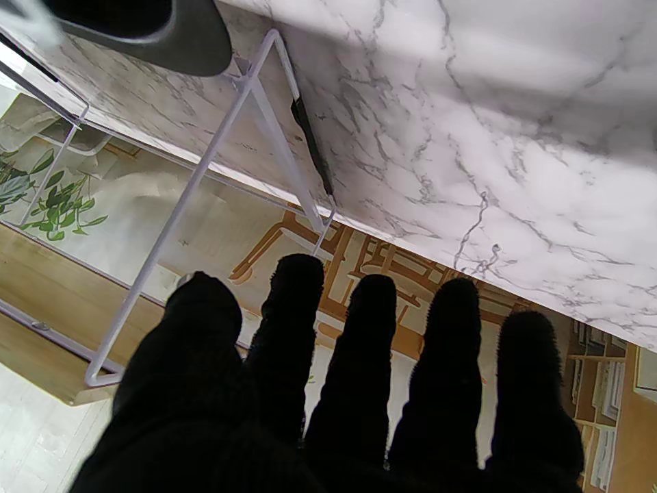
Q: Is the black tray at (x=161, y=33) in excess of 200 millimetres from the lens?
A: no
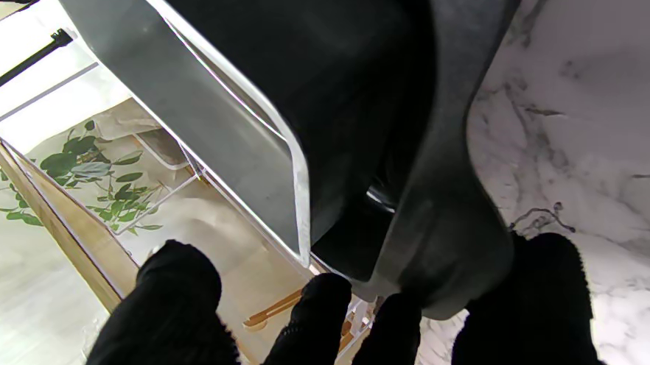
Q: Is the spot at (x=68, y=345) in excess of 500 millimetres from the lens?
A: yes
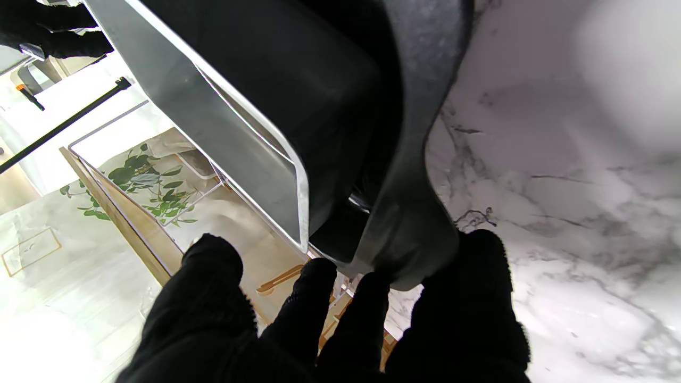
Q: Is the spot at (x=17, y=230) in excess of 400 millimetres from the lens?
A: yes
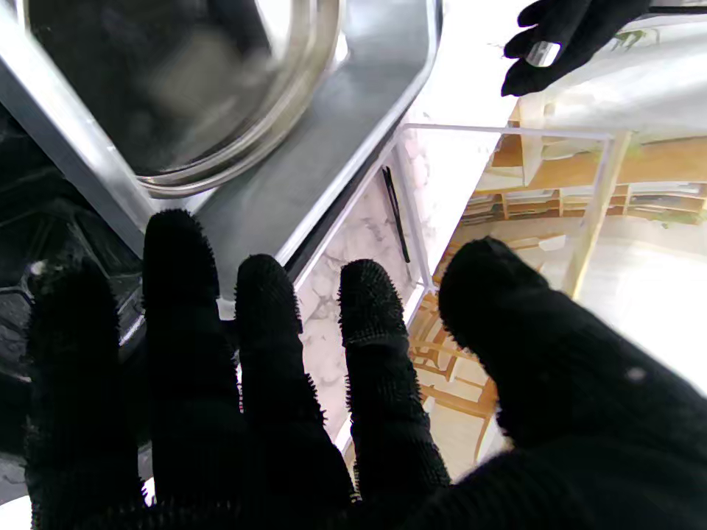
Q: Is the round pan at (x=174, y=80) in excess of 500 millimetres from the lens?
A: no
